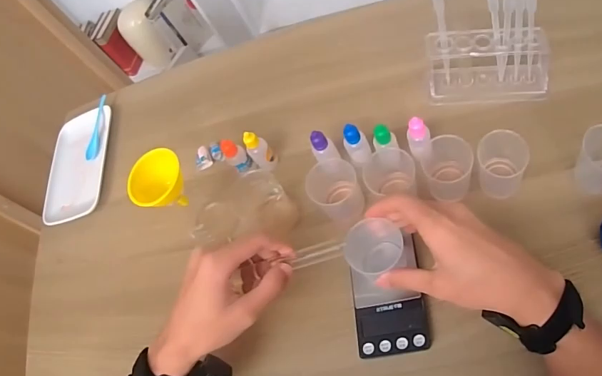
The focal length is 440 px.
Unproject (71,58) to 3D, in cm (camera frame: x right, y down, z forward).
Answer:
(-60.7, -34.5, 101.5)

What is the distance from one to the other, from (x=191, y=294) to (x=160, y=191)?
126mm

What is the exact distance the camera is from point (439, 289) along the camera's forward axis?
1.096ft

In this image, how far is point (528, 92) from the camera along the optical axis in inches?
18.94

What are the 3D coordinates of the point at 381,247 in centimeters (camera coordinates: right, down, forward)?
(8.2, 6.0, 44.0)

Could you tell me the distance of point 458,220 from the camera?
0.329 metres

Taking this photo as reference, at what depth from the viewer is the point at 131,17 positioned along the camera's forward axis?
1580 mm

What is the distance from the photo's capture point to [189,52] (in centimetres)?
168.1

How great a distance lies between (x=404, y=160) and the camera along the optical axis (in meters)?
0.473

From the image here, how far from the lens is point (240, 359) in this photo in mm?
461

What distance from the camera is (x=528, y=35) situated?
1.365 feet

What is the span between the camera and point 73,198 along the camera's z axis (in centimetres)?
64.0

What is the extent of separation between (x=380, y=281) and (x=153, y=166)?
25.2 cm

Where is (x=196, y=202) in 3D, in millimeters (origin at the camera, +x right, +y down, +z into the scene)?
(-137, 19, 570)
